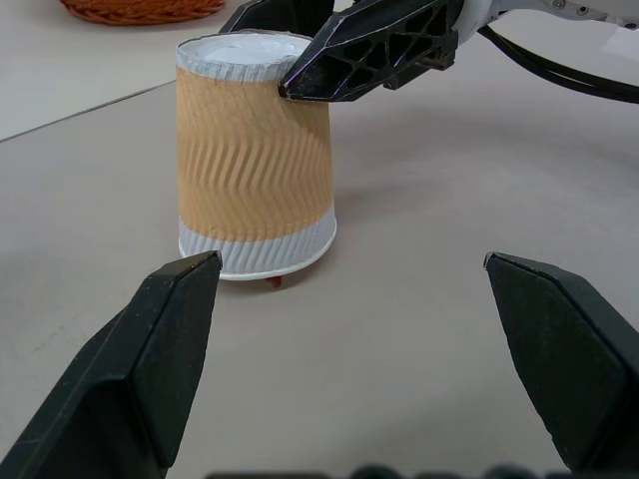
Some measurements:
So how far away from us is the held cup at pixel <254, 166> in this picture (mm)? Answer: The camera is 156 mm from the held cup at pixel <254, 166>.
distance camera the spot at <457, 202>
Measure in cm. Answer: 24.2 cm from the camera.
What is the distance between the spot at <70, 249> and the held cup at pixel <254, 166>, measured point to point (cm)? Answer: ~11.8 cm
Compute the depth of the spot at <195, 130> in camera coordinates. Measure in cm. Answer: The camera is 15.4 cm from the spot at <195, 130>.
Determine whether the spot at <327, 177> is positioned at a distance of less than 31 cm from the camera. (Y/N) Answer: Y.
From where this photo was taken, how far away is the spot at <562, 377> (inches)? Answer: About 2.8 in.
